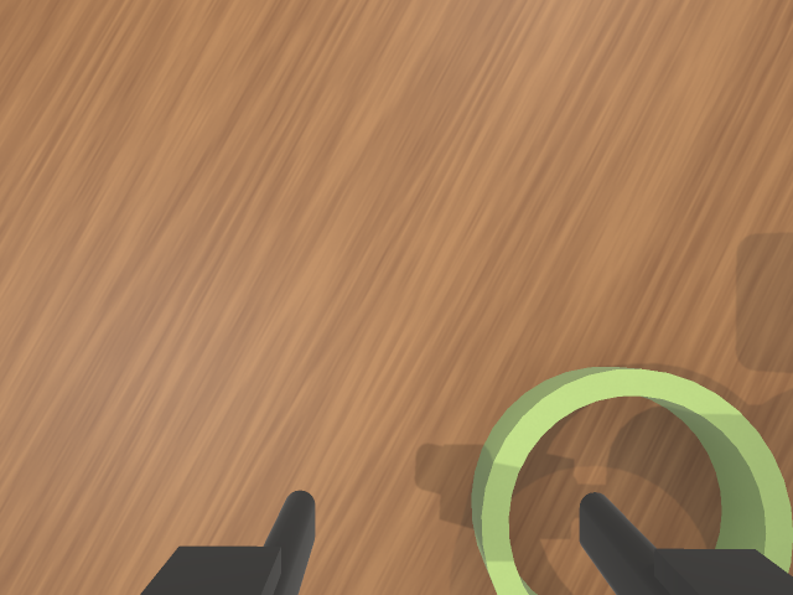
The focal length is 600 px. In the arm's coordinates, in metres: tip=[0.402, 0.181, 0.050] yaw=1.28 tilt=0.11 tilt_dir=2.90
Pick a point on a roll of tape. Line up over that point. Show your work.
Roll of tape: pixel (700, 409)
Going straight down, the gripper lands at: (431, 466)
Offset right in the image ≈ 0.080 m
Offset up in the image ≈ 0.022 m
Image right, in the arm's axes = (cos(yaw), sin(yaw)) = (cos(1.28), sin(1.28)) = (0.287, 0.958)
Image up, in the arm's axes = (-sin(yaw), cos(yaw)) = (-0.958, 0.287)
Move = offset right × image right + offset up × image up = 0.080 × (0.287, 0.958) + 0.022 × (-0.958, 0.287) = (0.002, 0.083) m
Goal = tip + move = (0.402, 0.181) + (0.002, 0.083) = (0.404, 0.264) m
Distance to move = √(0.002² + 0.083²) = 0.083 m
Lined up already (within 0.02 m)? 0.083 ≥ 0.02, so no
